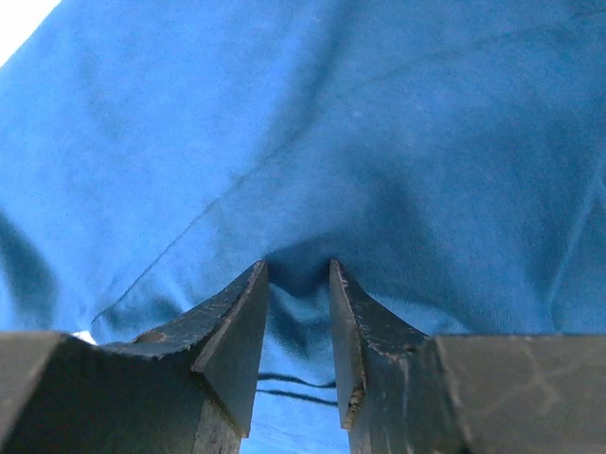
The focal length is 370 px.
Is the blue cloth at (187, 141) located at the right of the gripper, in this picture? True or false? false
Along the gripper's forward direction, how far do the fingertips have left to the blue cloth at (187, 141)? 0.023 metres
